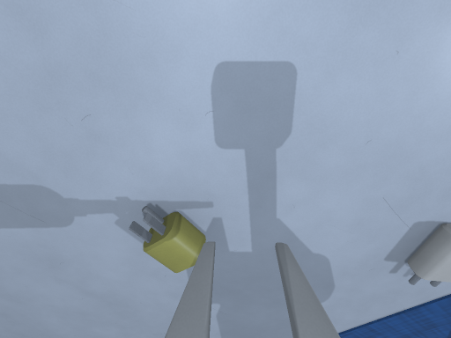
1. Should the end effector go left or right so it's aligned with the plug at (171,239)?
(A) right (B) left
B
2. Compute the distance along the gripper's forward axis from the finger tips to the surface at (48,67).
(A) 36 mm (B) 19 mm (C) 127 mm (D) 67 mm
A
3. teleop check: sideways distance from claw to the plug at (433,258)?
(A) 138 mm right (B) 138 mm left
A
